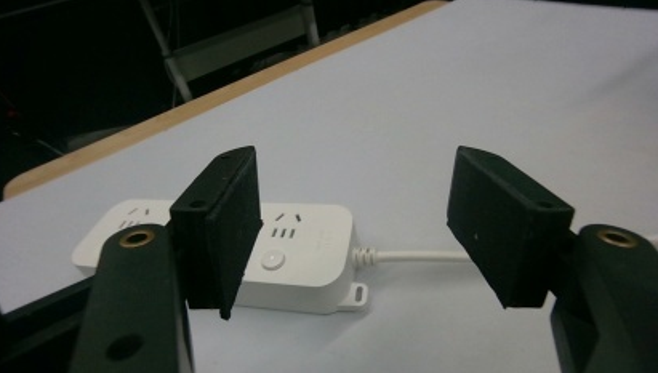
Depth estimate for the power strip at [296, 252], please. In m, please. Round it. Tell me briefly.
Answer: Approximately 0.22 m.
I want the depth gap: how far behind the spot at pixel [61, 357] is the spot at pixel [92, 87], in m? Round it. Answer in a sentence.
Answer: It's 1.49 m deeper.
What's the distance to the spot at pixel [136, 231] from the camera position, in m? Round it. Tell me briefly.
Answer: 0.07 m, roughly.
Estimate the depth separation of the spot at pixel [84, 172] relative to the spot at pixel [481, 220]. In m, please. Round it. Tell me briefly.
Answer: Around 0.31 m deeper.
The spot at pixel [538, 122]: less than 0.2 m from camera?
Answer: No
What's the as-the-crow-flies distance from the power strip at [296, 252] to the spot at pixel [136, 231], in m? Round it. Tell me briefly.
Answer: Around 0.15 m.
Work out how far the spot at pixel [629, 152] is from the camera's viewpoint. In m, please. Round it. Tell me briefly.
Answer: Around 0.28 m.
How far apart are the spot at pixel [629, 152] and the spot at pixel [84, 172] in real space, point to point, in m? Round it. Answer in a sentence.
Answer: I'd say 0.54 m.
